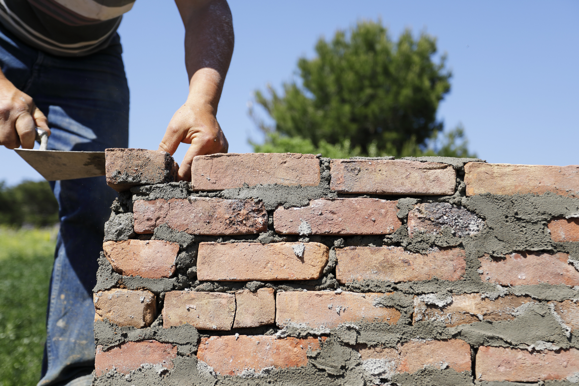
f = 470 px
- What's the camera's distance to the weathered brick seen at (x=201, y=216)?
- 760 millimeters
- How far are the weathered brick seen at (x=201, y=216) and the point at (x=526, y=254) from each other?
- 528 millimeters
- What's the straight distance from the point at (x=124, y=209) over to the point at (x=197, y=283)?
- 177 millimeters
